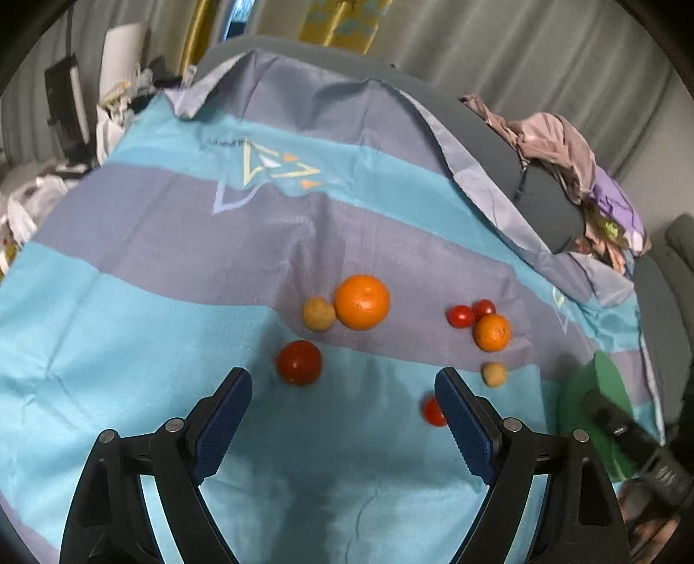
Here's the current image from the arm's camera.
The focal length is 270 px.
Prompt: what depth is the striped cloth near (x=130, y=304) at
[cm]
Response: Roughly 16.4 cm

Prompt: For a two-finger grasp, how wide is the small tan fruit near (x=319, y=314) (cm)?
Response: Roughly 2.7 cm

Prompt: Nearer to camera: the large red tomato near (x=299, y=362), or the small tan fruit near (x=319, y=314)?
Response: The large red tomato

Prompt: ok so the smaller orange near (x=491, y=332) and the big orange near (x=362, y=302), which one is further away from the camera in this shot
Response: The smaller orange

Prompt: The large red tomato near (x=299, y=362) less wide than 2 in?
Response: Yes

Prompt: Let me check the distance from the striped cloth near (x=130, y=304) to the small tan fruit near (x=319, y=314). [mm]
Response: Roughly 158 mm

